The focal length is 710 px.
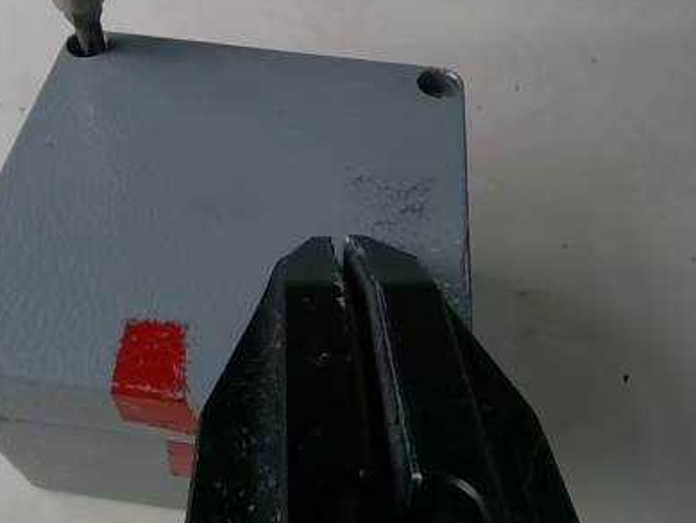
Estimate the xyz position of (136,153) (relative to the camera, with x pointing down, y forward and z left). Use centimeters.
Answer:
(-1.8, 11.6, 3.6)

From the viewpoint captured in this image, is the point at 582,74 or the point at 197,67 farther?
the point at 582,74

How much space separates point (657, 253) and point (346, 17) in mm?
117

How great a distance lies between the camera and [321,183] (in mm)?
115

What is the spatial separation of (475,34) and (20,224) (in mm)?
168

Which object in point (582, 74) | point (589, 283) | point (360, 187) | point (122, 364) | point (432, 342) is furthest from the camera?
point (582, 74)

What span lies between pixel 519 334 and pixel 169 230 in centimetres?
9.3

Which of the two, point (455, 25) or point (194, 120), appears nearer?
point (194, 120)

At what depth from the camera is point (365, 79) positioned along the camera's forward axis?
0.13 meters

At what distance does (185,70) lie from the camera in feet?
0.42

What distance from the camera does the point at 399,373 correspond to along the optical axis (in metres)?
0.07

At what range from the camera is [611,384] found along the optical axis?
0.538ft

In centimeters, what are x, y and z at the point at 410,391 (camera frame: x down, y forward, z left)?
(1.2, 6.7, -0.6)

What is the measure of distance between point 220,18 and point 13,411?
155 millimetres

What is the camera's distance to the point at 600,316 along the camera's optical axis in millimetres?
174

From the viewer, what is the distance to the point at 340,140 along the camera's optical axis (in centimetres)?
12.2

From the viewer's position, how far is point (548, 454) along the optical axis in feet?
0.22

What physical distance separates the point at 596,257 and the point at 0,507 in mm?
147

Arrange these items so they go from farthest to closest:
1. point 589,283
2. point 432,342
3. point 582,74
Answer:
point 582,74 > point 589,283 > point 432,342

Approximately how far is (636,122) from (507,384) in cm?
16.3

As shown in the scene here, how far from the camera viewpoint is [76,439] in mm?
109

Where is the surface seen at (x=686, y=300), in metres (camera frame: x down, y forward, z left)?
(0.009, 0.179, -0.080)

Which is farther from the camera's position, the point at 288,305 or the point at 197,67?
the point at 197,67
